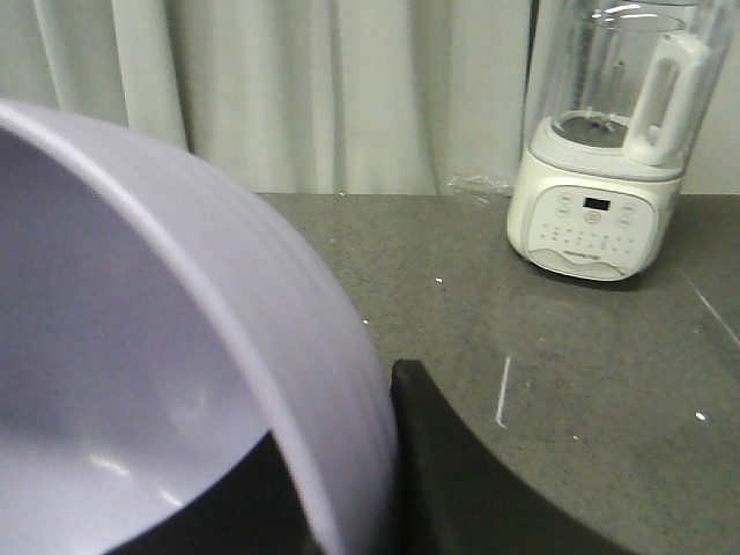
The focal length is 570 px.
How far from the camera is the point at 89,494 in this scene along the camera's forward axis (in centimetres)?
15.1

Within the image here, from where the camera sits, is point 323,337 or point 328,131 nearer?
point 323,337

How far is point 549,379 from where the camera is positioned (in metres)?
0.634

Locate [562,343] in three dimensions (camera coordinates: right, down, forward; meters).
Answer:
(0.229, 0.099, 0.682)

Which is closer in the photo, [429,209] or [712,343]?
[712,343]

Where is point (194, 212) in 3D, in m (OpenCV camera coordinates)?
(-0.024, -0.007, 0.079)

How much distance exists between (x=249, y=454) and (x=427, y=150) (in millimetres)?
901

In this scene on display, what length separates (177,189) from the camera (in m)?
0.080

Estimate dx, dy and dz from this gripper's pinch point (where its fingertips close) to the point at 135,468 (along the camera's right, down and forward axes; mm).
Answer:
(-62, 26, 34)

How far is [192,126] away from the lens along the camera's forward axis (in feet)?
3.057

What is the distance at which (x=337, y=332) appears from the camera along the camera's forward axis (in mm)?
85

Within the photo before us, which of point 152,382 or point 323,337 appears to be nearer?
point 323,337

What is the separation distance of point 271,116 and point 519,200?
1.355 ft

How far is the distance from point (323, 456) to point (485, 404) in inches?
21.79

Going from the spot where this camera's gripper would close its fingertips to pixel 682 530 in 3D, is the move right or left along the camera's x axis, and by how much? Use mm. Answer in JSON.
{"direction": "right", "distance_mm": 266}

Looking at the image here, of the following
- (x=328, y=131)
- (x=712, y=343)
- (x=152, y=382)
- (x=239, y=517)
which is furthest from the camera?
(x=328, y=131)

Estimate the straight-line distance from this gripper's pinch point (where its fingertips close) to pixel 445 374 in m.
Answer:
0.533

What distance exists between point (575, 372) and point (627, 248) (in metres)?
0.183

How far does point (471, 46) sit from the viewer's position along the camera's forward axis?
2.889 feet

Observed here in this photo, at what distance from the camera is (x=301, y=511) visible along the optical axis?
67 millimetres

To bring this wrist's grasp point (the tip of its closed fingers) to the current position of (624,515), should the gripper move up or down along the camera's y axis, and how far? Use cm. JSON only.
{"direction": "down", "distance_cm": 19.1}

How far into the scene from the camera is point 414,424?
0.091 metres

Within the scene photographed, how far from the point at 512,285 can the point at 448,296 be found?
95 millimetres

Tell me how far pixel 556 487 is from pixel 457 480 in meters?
0.508

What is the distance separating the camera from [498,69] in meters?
0.888

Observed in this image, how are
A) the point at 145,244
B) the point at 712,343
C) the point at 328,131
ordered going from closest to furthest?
the point at 145,244, the point at 712,343, the point at 328,131

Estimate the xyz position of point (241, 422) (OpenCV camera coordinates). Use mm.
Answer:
(-32, 40, 143)
